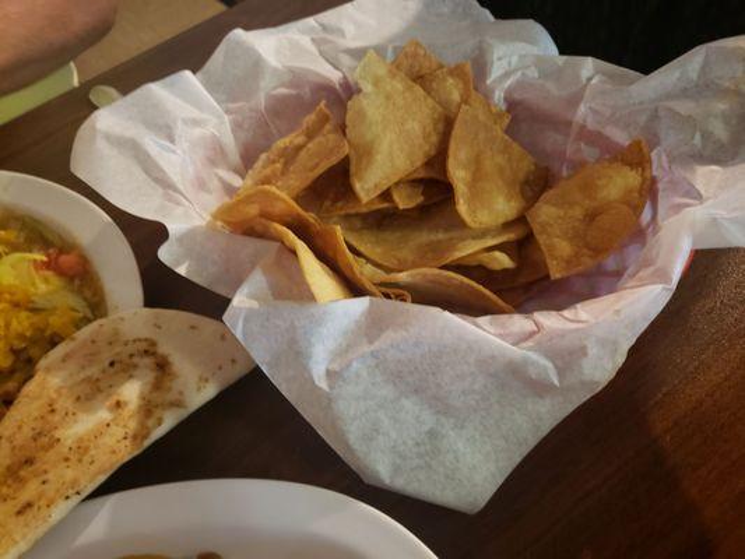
which is bigger between the food in bowl near (431, 196) and the golden brown chip near (421, 236)
Tell me briefly.

Probably the food in bowl.

The food in bowl near (431, 196) from the diced tomato near (66, 263), distance in inches? Roughly is fine. Tell me briefly.

Roughly 6 inches in a straight line.

Say the depth of the food in bowl near (431, 196). In inches, please. Roughly is fine. Tell me briefly.

Roughly 20 inches from the viewpoint.

How far away does the diced tomato near (66, 263) sit from the point where this was shot in inches? Roughly is fine. Tell me briefly.

About 19 inches from the camera.

In this picture, how far from the camera is the golden brown chip near (421, 236) in inches? Roughly is fine. Tell me briefly.

Its depth is about 19 inches.

